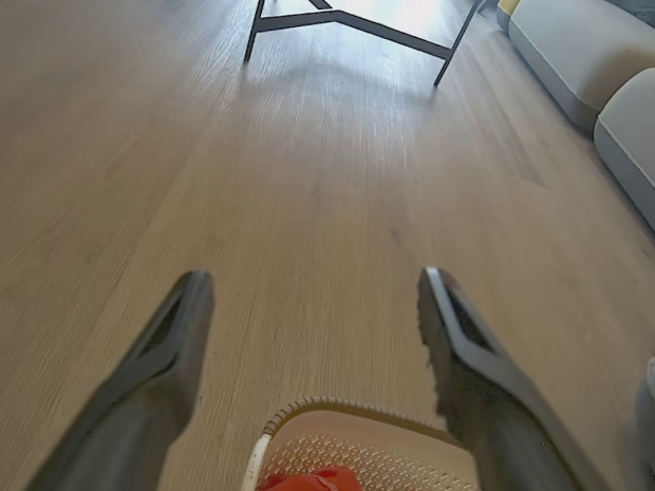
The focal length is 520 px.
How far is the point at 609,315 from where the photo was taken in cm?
104.5

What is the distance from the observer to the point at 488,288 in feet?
3.213

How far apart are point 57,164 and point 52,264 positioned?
9.15 inches

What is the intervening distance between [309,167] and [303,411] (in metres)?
0.693

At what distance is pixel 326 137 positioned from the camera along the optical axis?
1.224 m

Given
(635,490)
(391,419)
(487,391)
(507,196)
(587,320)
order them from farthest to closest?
1. (507,196)
2. (587,320)
3. (635,490)
4. (391,419)
5. (487,391)

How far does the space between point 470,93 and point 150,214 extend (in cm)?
136.1

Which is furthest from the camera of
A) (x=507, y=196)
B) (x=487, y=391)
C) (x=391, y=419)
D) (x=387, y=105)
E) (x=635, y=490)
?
(x=387, y=105)

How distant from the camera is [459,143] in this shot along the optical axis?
1456 millimetres

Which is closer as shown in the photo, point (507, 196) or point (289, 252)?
point (289, 252)

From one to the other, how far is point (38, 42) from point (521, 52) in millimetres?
2137

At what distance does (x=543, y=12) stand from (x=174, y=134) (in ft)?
6.641

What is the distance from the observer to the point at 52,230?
0.752m

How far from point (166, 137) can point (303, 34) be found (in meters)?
0.910

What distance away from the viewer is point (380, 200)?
1.097 m

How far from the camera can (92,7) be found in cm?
134.9

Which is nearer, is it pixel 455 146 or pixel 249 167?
pixel 249 167

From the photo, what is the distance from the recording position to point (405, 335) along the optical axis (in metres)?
0.817

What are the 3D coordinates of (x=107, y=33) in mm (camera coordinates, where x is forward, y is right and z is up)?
(1266, -555, 535)

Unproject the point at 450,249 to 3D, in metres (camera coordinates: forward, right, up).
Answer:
(1.038, 0.244, -0.007)

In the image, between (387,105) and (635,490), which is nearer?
(635,490)

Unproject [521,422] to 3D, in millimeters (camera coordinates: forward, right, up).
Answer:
(73, 27, -25)

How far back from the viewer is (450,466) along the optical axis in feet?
1.733
